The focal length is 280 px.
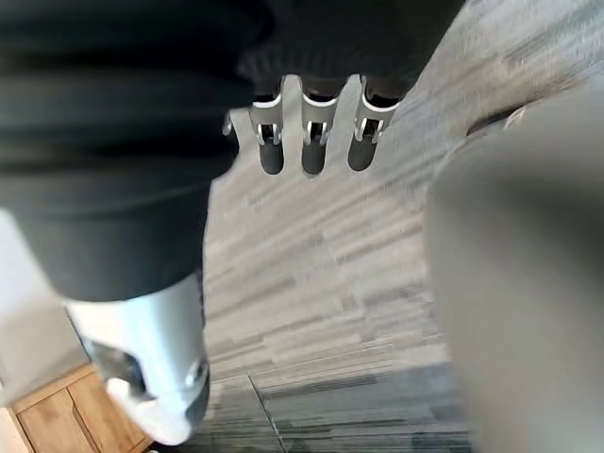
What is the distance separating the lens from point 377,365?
0.73 meters

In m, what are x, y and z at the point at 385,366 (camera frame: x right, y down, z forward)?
(0.232, 0.329, 0.726)

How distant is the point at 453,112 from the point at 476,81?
60 mm

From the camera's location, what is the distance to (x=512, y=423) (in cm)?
15.5

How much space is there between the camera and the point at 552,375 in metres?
0.14

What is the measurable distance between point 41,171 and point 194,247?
33 mm

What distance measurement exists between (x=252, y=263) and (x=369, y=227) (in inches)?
14.27

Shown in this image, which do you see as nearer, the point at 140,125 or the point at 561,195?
the point at 140,125

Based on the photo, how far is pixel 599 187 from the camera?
5.75 inches

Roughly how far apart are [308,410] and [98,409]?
842 mm

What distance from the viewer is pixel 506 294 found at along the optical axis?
0.547 ft

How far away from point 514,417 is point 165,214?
205 mm

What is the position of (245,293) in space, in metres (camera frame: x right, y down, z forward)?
(-0.149, 0.171, 0.879)

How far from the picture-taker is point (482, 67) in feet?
1.67

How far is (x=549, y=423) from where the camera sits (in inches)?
5.39

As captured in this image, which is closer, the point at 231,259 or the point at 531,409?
the point at 531,409

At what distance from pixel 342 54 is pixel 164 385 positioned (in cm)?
9.9

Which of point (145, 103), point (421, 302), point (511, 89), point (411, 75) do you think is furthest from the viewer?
point (421, 302)

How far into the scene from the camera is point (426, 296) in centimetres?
63.8

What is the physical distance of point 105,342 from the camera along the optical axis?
0.238ft

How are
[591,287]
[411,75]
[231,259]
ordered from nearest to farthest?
[411,75], [591,287], [231,259]

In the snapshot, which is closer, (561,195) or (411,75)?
(411,75)

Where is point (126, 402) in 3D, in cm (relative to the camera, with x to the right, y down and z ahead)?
(-4.9, 4.9, 8.4)
